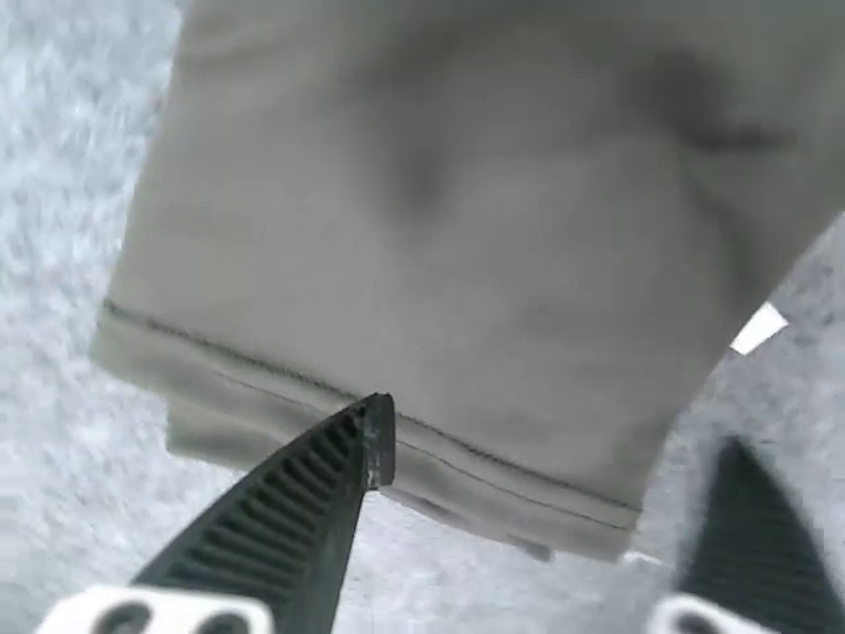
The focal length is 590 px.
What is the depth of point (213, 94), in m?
0.164
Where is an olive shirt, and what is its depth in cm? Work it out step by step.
Pixel: (462, 198)
Opposite edges: (111, 280), (780, 280)
Size in the image = 780 - 111 = 669 px
Physical size: about 20.3 cm
Distance from the camera = focal length * physical size / size in the image = 590 * 20.3 / 669 = 17.9 cm
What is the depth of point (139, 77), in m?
0.163
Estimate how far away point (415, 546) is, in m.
0.222
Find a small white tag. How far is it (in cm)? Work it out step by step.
Pixel: (759, 329)
Opposite edges: (737, 353), (779, 311)
Size in the image = sqrt((779 - 737)^2 + (353 - 311)^2) = 59 px
Physical size: about 1.7 cm
Distance from the camera = focal length * physical size / size in the image = 590 * 1.7 / 59 = 17.0 cm
